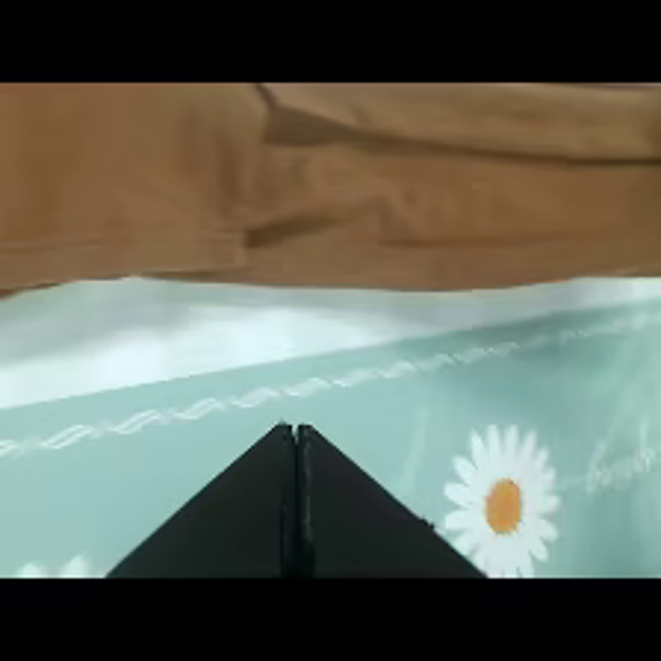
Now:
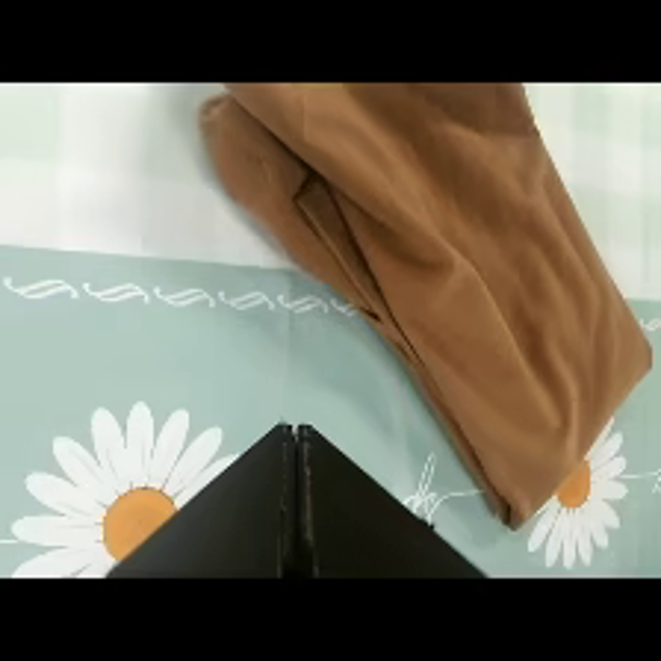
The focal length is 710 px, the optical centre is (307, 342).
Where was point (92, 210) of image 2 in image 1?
out of view
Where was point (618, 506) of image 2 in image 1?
[552, 517]
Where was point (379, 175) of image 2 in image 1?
moved
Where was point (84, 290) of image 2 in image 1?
out of view
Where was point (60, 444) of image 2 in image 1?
out of view
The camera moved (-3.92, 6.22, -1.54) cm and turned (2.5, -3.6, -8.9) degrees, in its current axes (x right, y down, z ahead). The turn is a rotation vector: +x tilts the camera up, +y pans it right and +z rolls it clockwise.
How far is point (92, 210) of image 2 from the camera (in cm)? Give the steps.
Same point in image 1: out of view, so can't triangulate
Depth ≈ 33.8 cm
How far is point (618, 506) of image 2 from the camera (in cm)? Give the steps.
Same point in image 1: (552, 517)
Lens distortion: small
Corrected for the turn = (552, 517) rotated by (-2.5, 3.6, 8.9) degrees = (573, 595)
Disparity in y = 595 − 506 = 89 px
Pixels from centre = 595 − 342 = 253 px
Depth = (focal length × move down − pixels from centre × move ahead) / disparity = (710 × 6.22 − 253 × (-1.54)) / 89 = (4416.2 − (-389.62)) / 89 = 4805.82 / 89 = 54.0 cm
